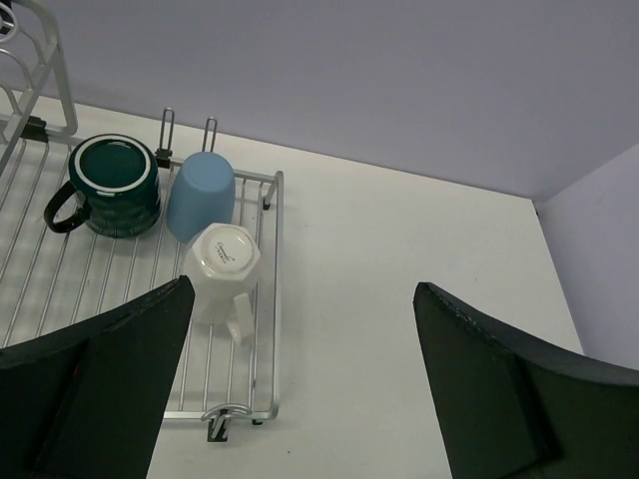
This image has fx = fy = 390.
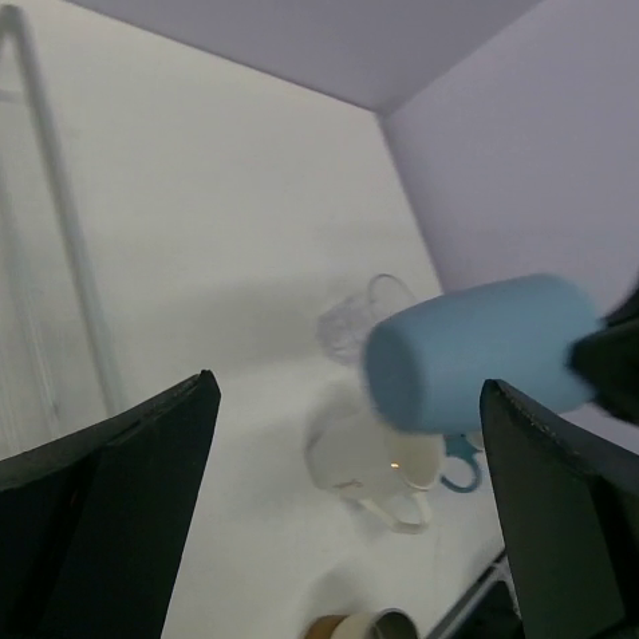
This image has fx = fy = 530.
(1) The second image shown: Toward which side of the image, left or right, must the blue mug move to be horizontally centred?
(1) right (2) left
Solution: 2
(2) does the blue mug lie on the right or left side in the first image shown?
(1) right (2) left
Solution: 2
